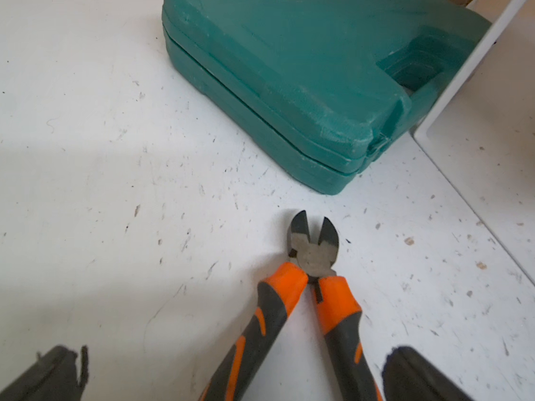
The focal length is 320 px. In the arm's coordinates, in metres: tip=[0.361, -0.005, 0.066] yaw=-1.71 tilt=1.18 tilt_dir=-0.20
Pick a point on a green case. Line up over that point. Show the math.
Green case: at (297, 45)
Spot straight below the gripper: (220, 389)
Error right in the image ≈ 0.043 m
Error up in the image ≈ 0.181 m
Image right, in the arm's axes = (cos(yaw), sin(yaw)) = (cos(-1.71), sin(-1.71)) = (-0.139, -0.990)
Image up, in the arm's axes = (-sin(yaw), cos(yaw)) = (0.990, -0.139)
Move = error right · image right + error up · image up = 0.043 · (-0.139, -0.990) + 0.181 · (0.990, -0.139) = (0.173, -0.068) m
Goal = tip + move = (0.361, -0.005) + (0.173, -0.068) = (0.534, -0.073) m
Length of the move = √(0.173² + (-0.068)²) = 0.186 m
Lined up before the move (within 0.02 m)? 0.186 ≥ 0.02, so no
